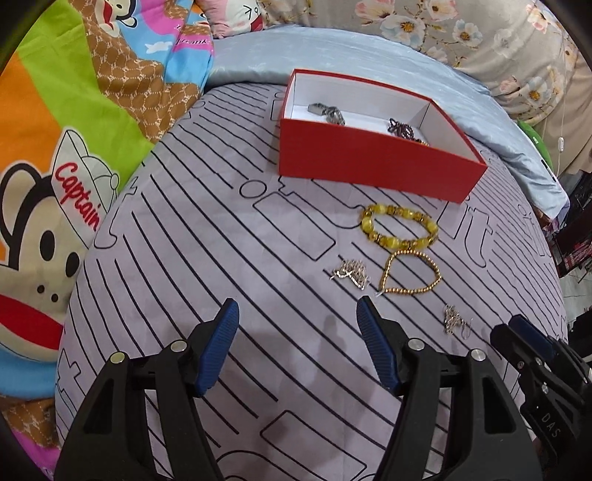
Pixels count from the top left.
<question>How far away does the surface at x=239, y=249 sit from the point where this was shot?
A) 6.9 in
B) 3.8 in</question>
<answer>A</answer>
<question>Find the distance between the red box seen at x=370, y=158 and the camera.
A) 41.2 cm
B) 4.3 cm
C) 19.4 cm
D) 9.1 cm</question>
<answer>C</answer>
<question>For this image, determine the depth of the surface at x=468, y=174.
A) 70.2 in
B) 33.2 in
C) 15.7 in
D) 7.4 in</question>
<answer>D</answer>
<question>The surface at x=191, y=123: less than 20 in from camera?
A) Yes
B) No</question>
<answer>A</answer>
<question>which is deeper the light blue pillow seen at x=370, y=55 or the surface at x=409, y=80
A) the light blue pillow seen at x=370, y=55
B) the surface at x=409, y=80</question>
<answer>A</answer>
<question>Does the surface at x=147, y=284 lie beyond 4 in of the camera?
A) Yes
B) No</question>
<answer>A</answer>
